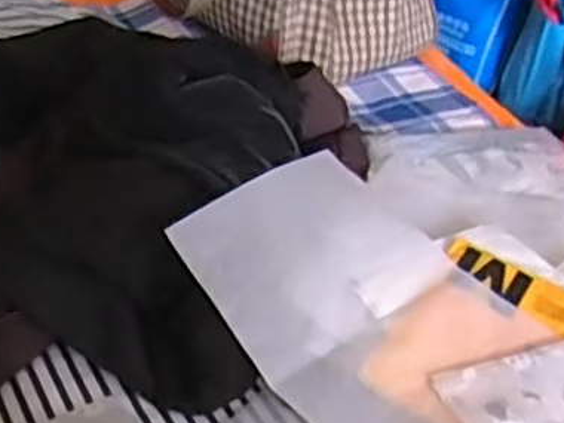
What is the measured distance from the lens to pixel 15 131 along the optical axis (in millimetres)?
1023

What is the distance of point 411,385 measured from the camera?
807 millimetres

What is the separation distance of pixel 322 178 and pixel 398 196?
121mm

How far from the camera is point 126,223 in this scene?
808 millimetres

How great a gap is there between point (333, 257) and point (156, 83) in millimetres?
248

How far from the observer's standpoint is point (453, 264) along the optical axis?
36.86 inches

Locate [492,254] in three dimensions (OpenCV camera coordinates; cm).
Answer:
(22.5, 4.8, 96.6)

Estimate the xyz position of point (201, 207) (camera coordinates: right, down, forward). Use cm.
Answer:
(-7.8, -0.4, 82.1)

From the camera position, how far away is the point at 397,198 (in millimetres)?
1012

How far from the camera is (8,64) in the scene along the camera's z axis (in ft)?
3.353

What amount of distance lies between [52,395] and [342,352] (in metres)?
0.279

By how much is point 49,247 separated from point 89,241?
0.038 m

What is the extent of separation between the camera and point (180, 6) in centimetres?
133.2

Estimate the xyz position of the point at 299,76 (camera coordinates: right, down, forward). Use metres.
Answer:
(0.019, -0.167, 1.098)

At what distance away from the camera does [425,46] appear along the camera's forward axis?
138.8 centimetres

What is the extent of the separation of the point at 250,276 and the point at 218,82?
0.216 metres

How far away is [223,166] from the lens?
2.890 feet
